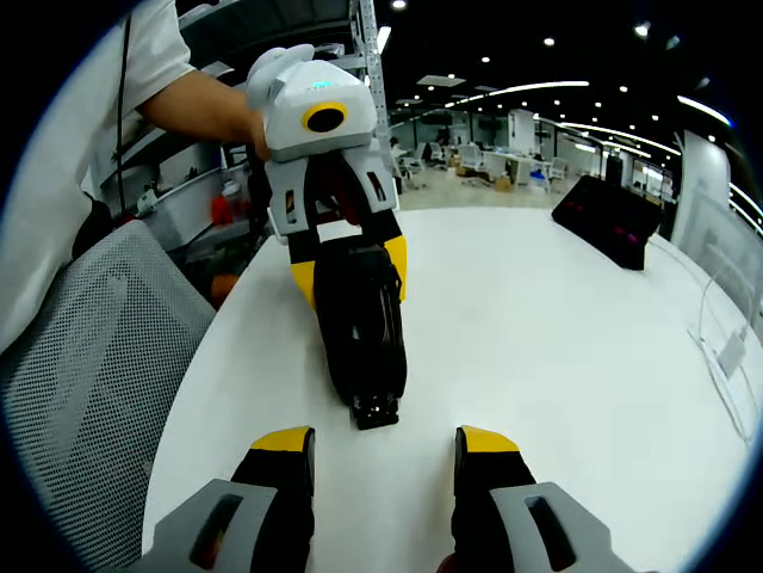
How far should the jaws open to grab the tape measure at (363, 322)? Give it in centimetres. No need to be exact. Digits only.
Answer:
4
